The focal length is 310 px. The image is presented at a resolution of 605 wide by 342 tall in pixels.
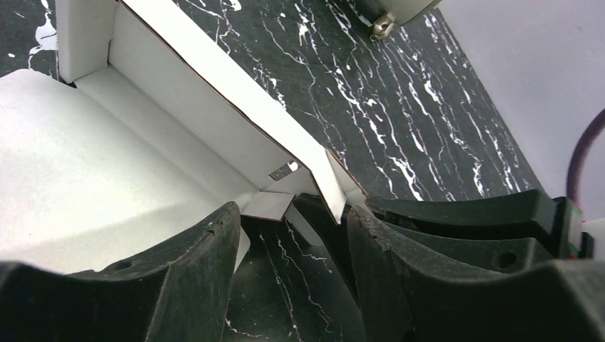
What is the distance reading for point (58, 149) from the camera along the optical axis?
0.516 ft

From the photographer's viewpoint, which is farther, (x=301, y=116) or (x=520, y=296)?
(x=301, y=116)

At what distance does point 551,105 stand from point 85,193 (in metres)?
0.714

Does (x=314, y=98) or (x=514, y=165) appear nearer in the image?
(x=314, y=98)

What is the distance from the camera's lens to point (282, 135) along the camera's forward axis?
13.9 centimetres

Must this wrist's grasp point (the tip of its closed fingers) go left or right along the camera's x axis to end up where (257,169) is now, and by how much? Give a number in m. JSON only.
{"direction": "left", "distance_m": 0.022}

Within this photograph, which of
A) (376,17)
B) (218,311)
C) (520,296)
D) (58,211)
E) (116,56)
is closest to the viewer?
(520,296)

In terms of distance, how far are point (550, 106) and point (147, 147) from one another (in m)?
0.680

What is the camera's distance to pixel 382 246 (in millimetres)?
92

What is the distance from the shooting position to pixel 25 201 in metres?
0.141

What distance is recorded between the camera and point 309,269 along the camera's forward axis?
0.214 meters

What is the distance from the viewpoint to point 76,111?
0.556 ft

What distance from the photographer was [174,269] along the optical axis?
0.072 metres

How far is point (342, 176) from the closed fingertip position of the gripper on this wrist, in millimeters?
31

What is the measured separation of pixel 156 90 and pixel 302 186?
10.5 centimetres

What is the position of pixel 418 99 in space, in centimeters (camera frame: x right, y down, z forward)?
(16.5, -10.1, 41.8)

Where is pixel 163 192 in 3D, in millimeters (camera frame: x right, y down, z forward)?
(-78, 11, 179)

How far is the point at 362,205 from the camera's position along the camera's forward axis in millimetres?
165

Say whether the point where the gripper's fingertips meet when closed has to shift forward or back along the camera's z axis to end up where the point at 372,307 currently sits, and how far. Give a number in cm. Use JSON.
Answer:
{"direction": "back", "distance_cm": 5.7}

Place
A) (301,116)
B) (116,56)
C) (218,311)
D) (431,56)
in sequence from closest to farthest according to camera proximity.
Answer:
(218,311) < (116,56) < (301,116) < (431,56)

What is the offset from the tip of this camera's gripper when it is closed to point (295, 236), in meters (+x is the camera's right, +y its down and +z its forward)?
(0.002, 0.026, 0.069)

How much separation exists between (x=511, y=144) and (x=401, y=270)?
2.038 feet

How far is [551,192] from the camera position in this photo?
56.9cm

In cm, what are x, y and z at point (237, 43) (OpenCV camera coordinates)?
(-5.1, -11.3, 26.4)

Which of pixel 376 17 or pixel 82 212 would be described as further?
pixel 376 17

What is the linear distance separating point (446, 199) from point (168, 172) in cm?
30.2

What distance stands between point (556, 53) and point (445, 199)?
1.396 ft
